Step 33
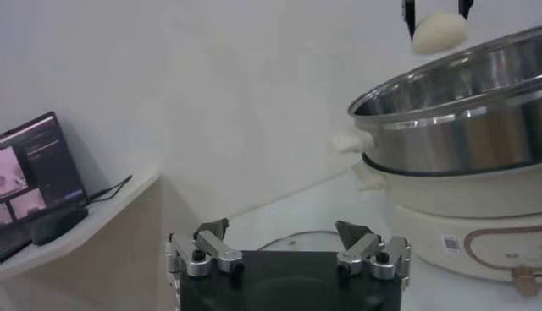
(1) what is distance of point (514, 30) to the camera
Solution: 617 mm
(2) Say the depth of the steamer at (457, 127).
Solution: 261 mm
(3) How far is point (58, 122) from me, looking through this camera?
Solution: 716 mm
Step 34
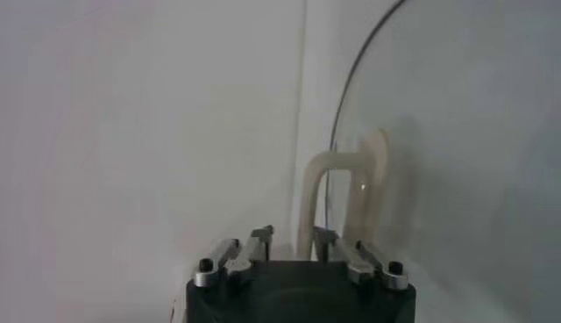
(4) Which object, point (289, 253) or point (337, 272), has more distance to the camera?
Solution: Point (289, 253)
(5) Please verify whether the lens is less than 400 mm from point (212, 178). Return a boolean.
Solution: False
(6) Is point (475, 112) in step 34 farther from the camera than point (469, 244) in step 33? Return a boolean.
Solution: False
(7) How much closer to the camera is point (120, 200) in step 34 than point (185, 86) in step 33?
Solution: 182 mm
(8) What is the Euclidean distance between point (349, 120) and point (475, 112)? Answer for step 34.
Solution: 141 mm
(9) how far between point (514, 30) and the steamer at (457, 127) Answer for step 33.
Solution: 570 mm
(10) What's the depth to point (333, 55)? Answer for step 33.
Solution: 643 mm
